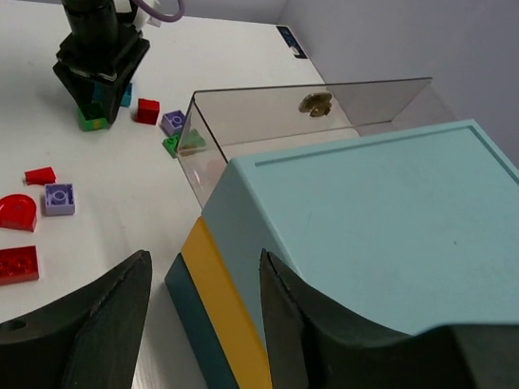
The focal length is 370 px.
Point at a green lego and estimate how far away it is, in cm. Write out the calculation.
Location: (92, 120)
Edge pixels: (89, 104), (94, 129)
Size in the image = sqrt((94 - 89)^2 + (129 - 104)^2) = 25 px
True size: about 3.5 cm
Distance from the camera = focal length * true size / size in the image = 370 * 3.5 / 25 = 51.8 cm
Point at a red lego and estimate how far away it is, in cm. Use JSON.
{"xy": [9, 265], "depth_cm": 38.2}
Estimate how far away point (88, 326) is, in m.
0.081
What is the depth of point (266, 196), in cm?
25.4
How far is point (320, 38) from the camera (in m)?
0.790
